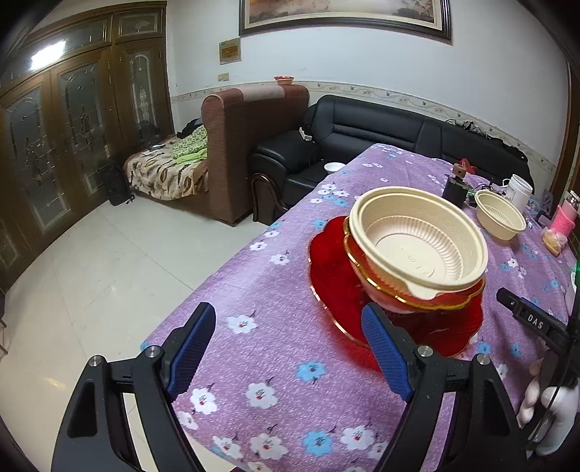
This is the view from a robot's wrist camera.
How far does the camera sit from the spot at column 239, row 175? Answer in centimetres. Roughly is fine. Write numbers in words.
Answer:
one hundred thirty-seven centimetres
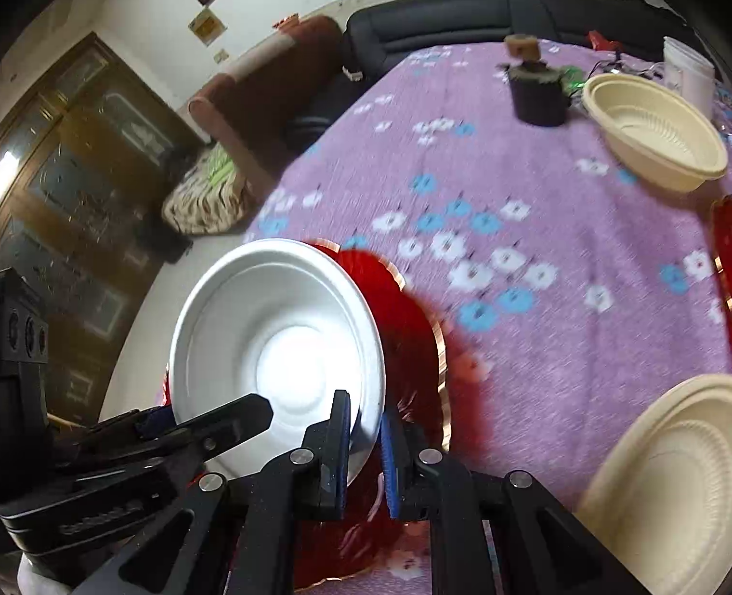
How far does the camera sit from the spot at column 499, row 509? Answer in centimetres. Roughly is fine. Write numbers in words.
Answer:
six centimetres
